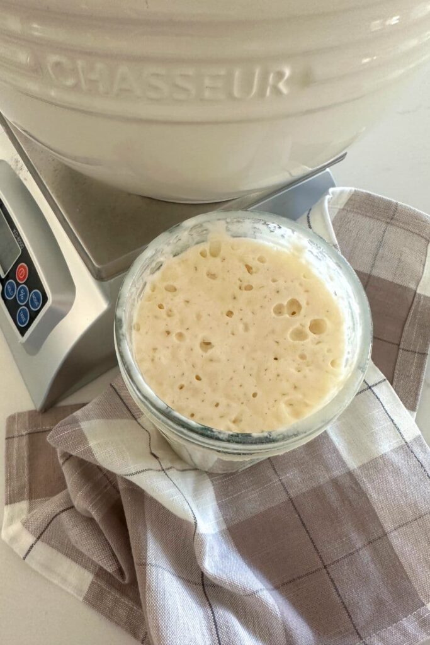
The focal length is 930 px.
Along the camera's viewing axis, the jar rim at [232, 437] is 0.37 m out.
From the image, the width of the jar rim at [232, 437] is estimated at 0.11 m.
